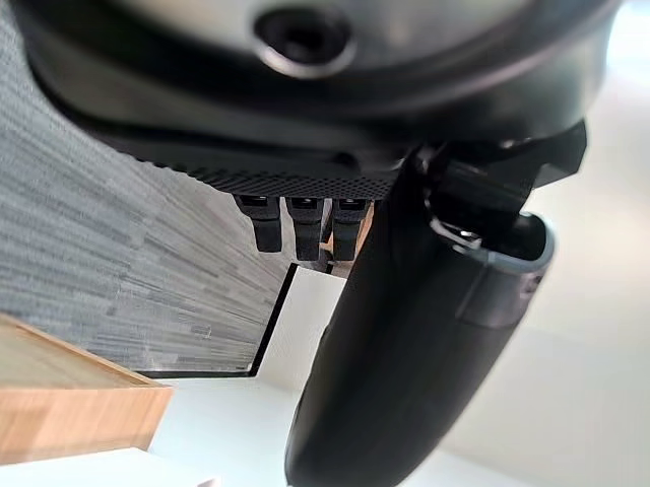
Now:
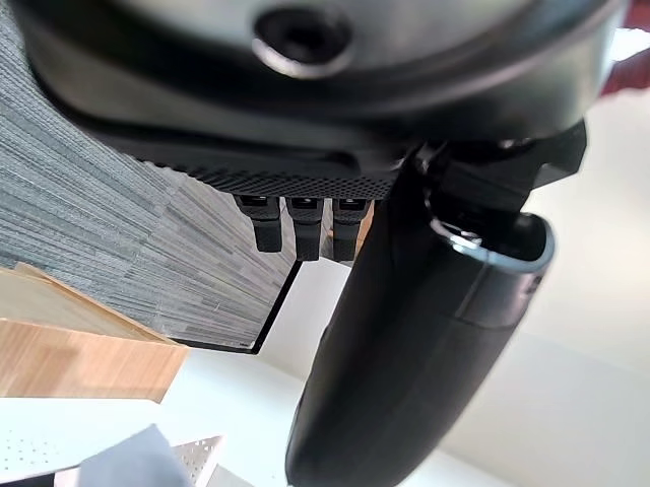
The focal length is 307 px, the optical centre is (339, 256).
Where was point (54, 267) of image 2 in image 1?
[30, 314]
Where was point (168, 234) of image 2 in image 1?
[148, 266]
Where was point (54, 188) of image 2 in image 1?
[22, 232]
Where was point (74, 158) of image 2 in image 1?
[41, 200]
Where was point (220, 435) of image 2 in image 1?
[213, 479]
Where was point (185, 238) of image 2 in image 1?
[167, 268]
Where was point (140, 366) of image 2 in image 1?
[120, 415]
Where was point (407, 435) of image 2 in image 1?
on the gripper
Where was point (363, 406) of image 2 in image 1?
on the gripper
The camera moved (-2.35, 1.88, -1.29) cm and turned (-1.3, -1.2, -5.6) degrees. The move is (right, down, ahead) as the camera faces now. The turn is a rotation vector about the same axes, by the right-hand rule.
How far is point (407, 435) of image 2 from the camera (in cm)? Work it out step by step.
Same point in image 1: it moves with the camera, so can't triangulate
Depth by eye ~ 7.3 cm
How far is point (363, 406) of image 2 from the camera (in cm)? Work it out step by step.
Same point in image 1: it moves with the camera, so can't triangulate
Depth by eye ~ 7.2 cm
